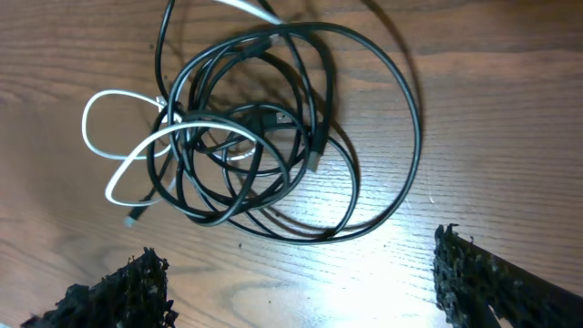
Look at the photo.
Input: Order point (91, 248) and point (466, 221) by distance to the camera: which is closest? Tell me briefly.
Output: Closer: point (466, 221)
Input: Give me the difference in range between point (33, 191) and point (263, 153), the first being farther. No need to be exact. Tell me briefly.
Output: It's 17 cm farther away.
Input: Point (91, 248) and point (33, 191): distance? No need to be exact. Tell me briefly.
Output: roughly 13 cm
Input: Give me the depth of point (556, 272). No need to be exact. Tell me briefly.
Output: Its depth is about 19 cm.
